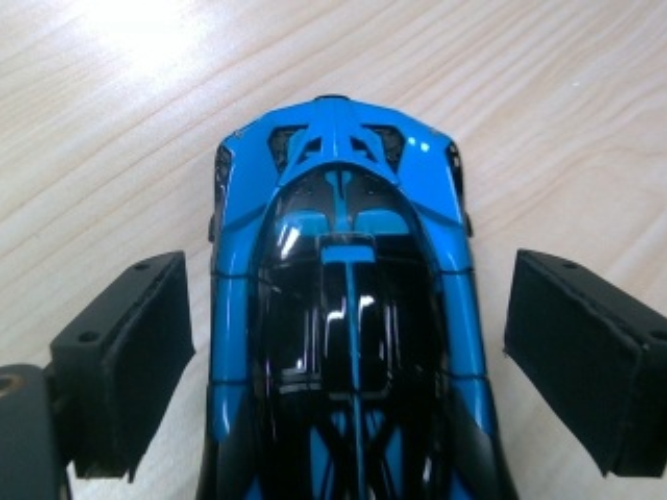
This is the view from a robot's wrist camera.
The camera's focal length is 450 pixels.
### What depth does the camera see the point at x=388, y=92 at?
I'd estimate 0.165 metres.

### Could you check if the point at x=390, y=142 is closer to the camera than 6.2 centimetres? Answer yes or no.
no

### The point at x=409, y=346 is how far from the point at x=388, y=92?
Estimated: 0.104 metres.

